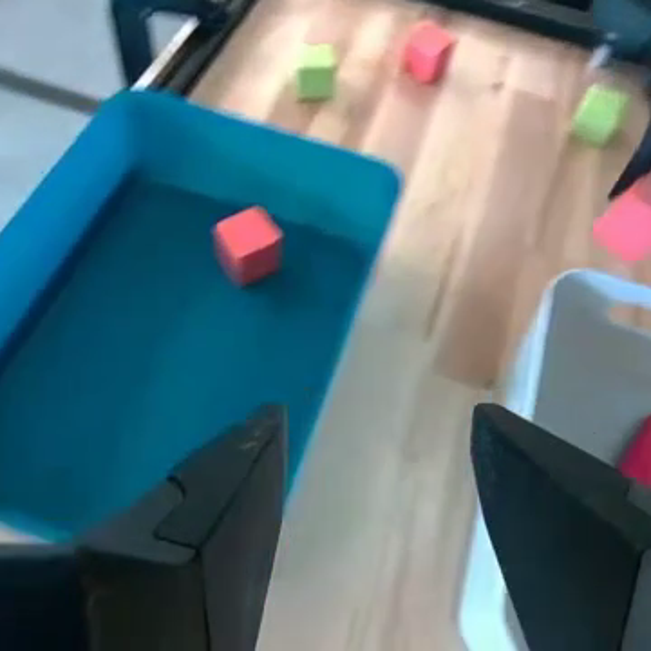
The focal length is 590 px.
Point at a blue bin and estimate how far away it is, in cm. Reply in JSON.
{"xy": [93, 353], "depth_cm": 33.5}
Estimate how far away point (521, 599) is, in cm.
8.4
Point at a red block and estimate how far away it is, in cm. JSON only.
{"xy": [246, 234], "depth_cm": 35.3}
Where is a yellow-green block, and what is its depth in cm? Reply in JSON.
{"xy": [599, 114], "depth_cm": 45.5}
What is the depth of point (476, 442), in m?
0.102
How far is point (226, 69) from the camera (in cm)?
47.1
